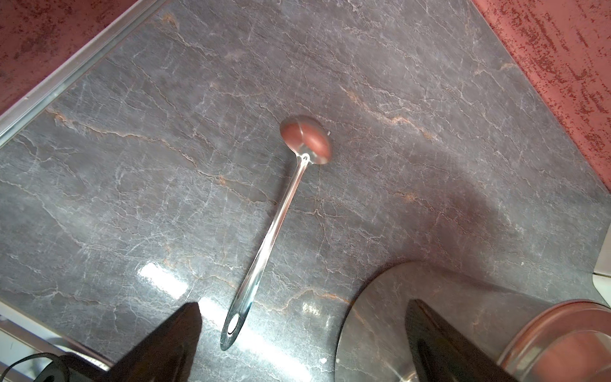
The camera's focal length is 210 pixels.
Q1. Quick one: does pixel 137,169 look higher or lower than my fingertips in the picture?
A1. Higher.

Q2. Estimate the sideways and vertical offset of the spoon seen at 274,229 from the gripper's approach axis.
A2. Left by 3.4 cm, then down by 6.3 cm.

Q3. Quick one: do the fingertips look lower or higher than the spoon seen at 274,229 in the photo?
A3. Lower.

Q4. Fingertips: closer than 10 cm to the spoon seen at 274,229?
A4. No.

